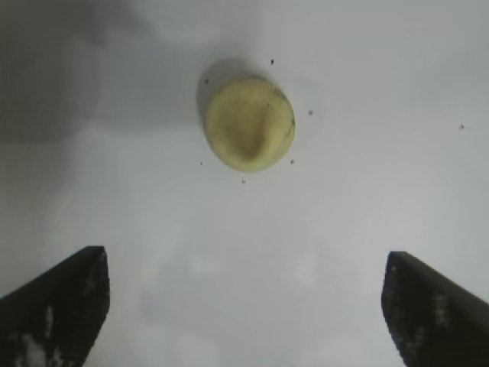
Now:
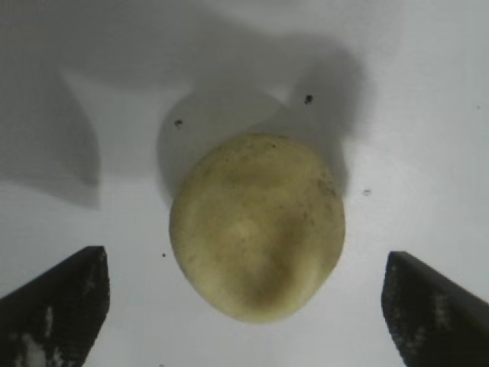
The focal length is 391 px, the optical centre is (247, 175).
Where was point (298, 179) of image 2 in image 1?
[264, 92]
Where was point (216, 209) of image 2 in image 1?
[225, 108]
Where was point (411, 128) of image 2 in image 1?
[327, 78]
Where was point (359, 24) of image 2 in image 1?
[292, 30]
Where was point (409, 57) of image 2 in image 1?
[319, 42]
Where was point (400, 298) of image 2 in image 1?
on the gripper
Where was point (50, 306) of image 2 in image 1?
on the gripper
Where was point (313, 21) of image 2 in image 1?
[269, 30]
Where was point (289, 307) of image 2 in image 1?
[265, 156]
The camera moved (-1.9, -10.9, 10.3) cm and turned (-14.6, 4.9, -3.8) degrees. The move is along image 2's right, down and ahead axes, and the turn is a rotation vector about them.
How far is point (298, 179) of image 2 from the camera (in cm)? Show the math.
Same point in image 1: (264, 92)
Lens distortion: small
Without the rotation = (264, 92) rotated by (14.6, -4.9, 3.8) degrees = (240, -20)
Parallax in y = -20 − 179 = -199 px
Pixels from centre = -20 − 175 = -195 px
Depth = (focal length × move down − pixels from centre × move ahead) ÷ parallax = (391 × (-10.9) − (-195) × 10.3) ÷ (-199) = (-4261.9 − (-2008.5)) ÷ (-199) = -2253.4 ÷ (-199) = 11.3 cm
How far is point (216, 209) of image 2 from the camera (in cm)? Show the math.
Same point in image 1: (225, 108)
Lens distortion: small
Without the rotation = (225, 108) rotated by (14.6, -4.9, 3.8) degrees = (196, -5)
Parallax in y = -5 − 209 = -214 px
Pixels from centre = -5 − 175 = -180 px
Depth = (focal length × move down − pixels from centre × move ahead) ÷ parallax = (391 × (-10.9) − (-180) × 10.3) ÷ (-214) = (-4261.9 − (-1854)) ÷ (-214) = -2407.9 ÷ (-214) = 11.3 cm
